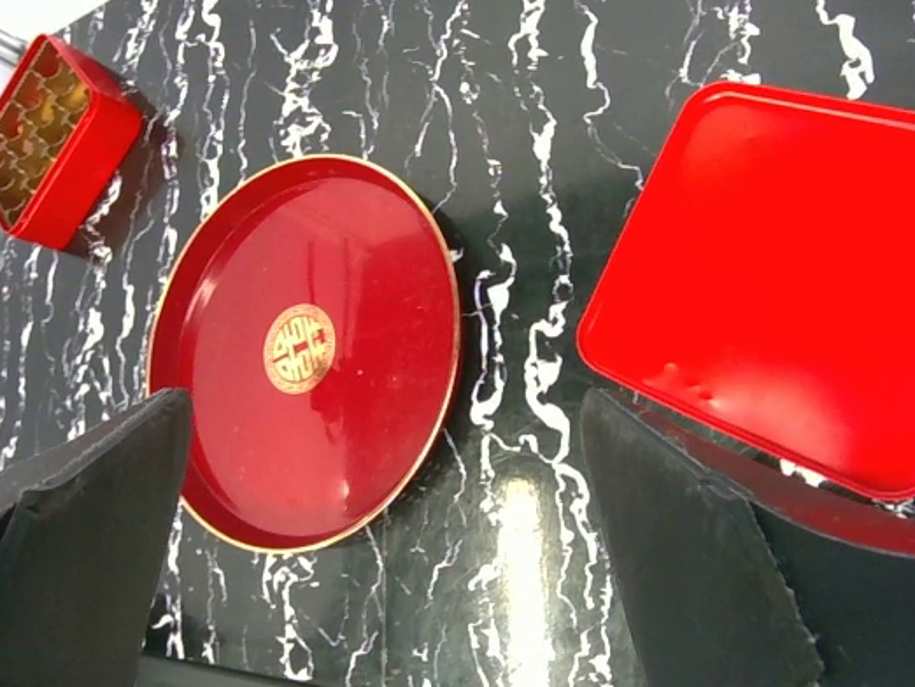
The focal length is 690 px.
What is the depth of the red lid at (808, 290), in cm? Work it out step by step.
Physical size ~ 18.9 cm
Opposite edges: (742, 439), (891, 109)
Apparent size = sqrt((891 - 742)**2 + (439 - 109)**2) = 362 px
Distance = focal length * physical size / apparent size = 690 * 18.9 / 362 = 36.0 cm
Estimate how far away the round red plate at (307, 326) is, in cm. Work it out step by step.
Physical size ~ 29.7 cm
Opposite edges: (305, 158), (305, 547)
Apparent size = 547 - 158 = 389 px
Distance = focal length * physical size / apparent size = 690 * 29.7 / 389 = 52.7 cm
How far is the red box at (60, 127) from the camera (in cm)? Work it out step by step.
Physical size ~ 20.3 cm
Opposite edges: (0, 224), (100, 65)
Apparent size = sqrt((100 - 0)**2 + (224 - 65)**2) = 188 px
Distance = focal length * physical size / apparent size = 690 * 20.3 / 188 = 74.5 cm
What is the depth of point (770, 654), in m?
0.076
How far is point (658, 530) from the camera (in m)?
0.107
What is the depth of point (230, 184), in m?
0.628
